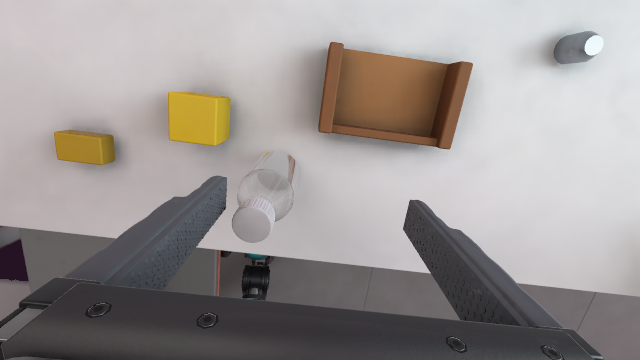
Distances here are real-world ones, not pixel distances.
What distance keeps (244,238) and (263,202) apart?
26 mm

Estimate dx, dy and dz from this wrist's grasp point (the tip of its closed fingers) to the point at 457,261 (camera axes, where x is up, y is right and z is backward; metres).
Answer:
(-0.021, 0.066, 0.071)

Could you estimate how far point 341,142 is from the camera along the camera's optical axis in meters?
0.300

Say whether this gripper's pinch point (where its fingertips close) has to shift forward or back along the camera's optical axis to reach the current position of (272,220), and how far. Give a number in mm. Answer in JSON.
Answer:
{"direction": "back", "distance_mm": 21}

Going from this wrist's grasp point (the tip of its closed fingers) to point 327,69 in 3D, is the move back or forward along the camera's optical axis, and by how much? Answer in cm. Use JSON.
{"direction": "forward", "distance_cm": 3.9}

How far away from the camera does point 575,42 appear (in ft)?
0.836

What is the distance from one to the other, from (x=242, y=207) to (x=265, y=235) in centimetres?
2.3

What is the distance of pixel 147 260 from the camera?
105mm

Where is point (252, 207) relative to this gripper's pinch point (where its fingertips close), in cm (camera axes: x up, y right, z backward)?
(0.0, -4.1, 2.7)

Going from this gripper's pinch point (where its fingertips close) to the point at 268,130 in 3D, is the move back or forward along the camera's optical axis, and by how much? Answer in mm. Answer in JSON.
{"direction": "forward", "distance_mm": 88}

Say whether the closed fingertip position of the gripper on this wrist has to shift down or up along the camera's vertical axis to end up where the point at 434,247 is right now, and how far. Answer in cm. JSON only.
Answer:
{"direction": "down", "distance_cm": 2.0}

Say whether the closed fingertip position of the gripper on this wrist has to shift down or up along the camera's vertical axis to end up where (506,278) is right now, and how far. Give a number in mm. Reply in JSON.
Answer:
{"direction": "down", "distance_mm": 24}

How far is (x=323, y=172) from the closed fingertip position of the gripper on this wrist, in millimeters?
105

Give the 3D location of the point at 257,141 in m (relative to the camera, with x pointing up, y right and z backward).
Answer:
(0.040, -0.064, -0.299)

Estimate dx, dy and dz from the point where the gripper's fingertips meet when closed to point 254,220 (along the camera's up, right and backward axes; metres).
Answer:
(-0.009, -0.040, 0.024)

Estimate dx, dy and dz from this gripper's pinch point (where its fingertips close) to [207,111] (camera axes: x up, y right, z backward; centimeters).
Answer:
(7.6, -9.5, -4.1)

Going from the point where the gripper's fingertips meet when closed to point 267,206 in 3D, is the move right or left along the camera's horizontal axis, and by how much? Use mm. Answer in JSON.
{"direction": "left", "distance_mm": 33}

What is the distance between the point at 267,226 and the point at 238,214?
0.064ft

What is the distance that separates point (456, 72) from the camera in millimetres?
251

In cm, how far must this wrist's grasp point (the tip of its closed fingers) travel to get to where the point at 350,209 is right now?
12.1
